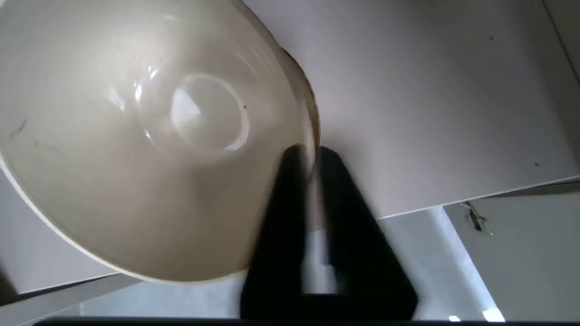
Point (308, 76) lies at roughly 7.7 inches from the camera.
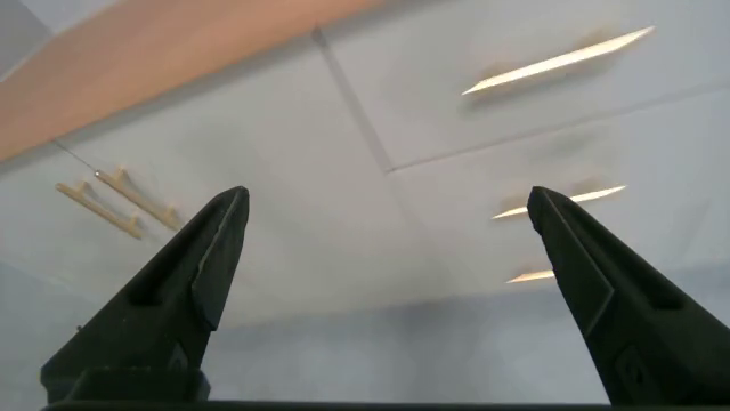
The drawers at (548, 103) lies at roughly 15.1 inches from the camera.
